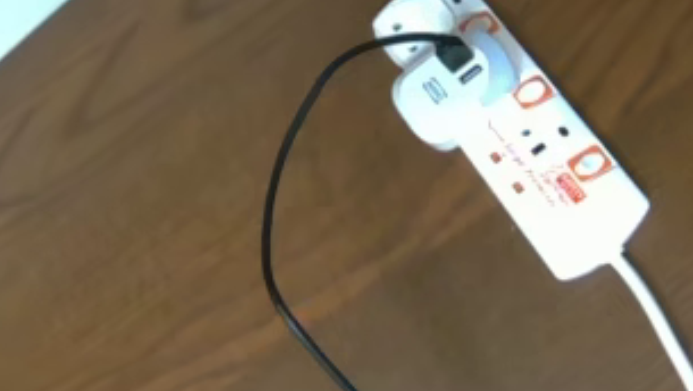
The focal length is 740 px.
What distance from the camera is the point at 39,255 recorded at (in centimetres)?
57.4

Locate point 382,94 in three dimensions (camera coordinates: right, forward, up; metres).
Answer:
(0.024, 0.495, 0.068)

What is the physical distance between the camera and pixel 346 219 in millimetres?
489

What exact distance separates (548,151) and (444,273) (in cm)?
9.8

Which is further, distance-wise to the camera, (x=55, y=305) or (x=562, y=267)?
(x=55, y=305)

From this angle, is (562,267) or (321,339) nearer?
(562,267)

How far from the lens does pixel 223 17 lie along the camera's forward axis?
551 mm

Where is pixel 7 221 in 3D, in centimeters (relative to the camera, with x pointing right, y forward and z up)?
(-27.8, 59.3, -2.1)

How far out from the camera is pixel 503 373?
17.32 inches

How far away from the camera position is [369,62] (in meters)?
0.50

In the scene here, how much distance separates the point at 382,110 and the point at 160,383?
24.6 cm

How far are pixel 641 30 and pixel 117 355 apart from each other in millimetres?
416

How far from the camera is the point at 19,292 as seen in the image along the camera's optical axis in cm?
57.6

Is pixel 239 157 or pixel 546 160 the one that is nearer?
pixel 546 160

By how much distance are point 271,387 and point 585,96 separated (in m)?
0.27

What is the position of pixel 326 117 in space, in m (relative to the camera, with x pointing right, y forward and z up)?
(-0.015, 0.507, 0.054)

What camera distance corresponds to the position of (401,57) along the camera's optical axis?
1.524 feet

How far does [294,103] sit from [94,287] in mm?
207

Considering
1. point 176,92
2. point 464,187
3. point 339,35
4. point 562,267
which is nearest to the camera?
point 562,267

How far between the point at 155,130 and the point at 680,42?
14.29 inches

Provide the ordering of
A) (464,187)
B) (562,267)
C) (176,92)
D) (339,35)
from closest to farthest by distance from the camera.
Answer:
1. (562,267)
2. (464,187)
3. (339,35)
4. (176,92)

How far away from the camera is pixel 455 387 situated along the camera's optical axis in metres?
0.45

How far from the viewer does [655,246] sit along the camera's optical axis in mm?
424
